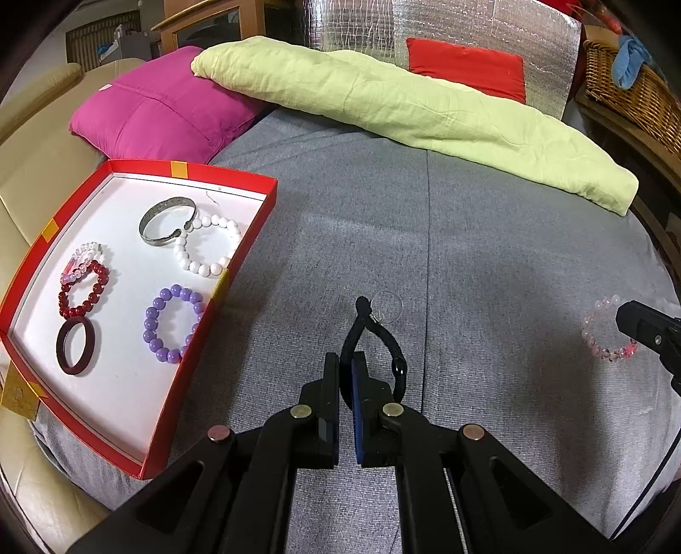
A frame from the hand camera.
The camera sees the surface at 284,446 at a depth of 62 mm.
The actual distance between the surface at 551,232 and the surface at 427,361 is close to 244 mm.
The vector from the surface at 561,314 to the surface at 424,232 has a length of 151 mm.
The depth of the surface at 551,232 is 233 mm.
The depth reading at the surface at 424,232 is 229 mm.
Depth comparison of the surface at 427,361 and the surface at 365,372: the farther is the surface at 427,361.
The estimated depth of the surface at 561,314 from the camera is 168 mm.
